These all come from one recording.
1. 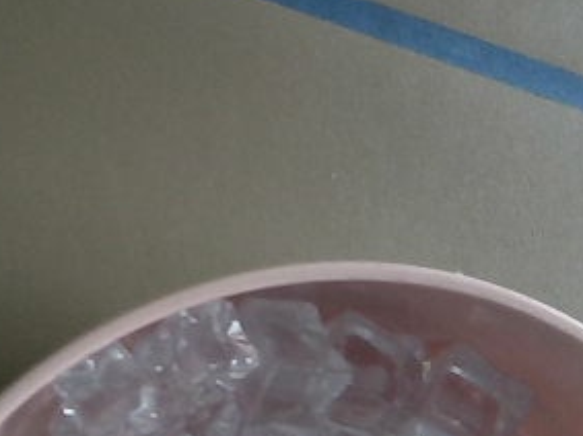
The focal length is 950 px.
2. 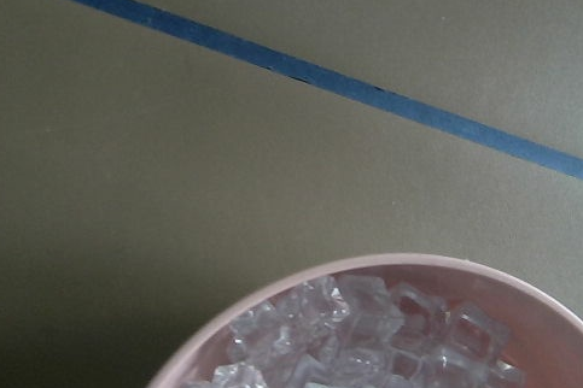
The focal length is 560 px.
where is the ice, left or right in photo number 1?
Right.
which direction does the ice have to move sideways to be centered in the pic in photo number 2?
Left.
